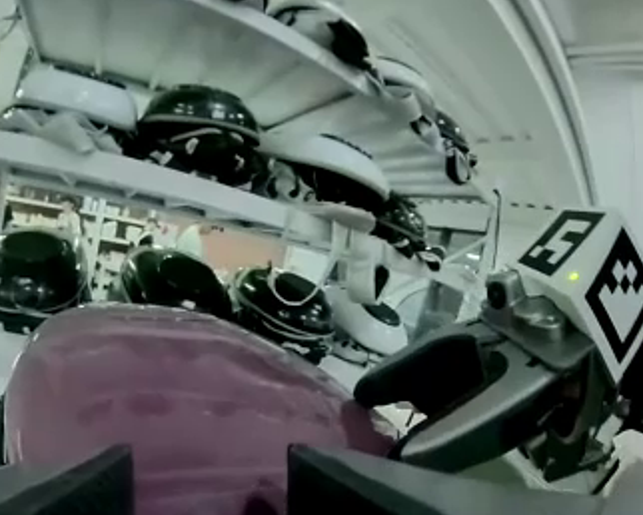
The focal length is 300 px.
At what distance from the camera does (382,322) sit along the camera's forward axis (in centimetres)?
114.4

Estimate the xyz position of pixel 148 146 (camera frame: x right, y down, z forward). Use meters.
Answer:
(-0.353, -0.255, 0.568)

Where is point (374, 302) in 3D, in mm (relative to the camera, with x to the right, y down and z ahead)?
(150, 123, 877)

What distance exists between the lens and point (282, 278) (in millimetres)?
959

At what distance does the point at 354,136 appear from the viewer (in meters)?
1.226

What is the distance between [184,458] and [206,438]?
0.040 ft

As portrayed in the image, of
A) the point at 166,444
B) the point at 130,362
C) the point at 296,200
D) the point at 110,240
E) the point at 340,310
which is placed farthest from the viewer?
the point at 110,240

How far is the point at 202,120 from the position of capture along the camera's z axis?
55.7cm

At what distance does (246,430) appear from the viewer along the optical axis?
111 mm

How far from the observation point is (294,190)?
2.599 ft

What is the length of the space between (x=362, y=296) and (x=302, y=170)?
372mm

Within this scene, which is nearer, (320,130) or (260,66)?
(260,66)

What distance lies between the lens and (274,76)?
856 mm

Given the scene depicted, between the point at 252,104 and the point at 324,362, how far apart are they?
0.959 meters

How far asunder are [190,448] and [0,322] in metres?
0.718

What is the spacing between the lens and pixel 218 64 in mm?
811

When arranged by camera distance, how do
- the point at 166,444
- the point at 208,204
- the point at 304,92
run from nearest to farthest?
1. the point at 166,444
2. the point at 208,204
3. the point at 304,92

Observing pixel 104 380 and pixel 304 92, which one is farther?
pixel 304 92

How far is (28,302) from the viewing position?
1.431 feet

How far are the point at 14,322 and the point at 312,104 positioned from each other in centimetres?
108.0

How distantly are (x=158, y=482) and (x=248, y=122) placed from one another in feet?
2.324

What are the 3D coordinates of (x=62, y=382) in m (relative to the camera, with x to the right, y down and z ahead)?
(-0.107, 0.053, 0.089)
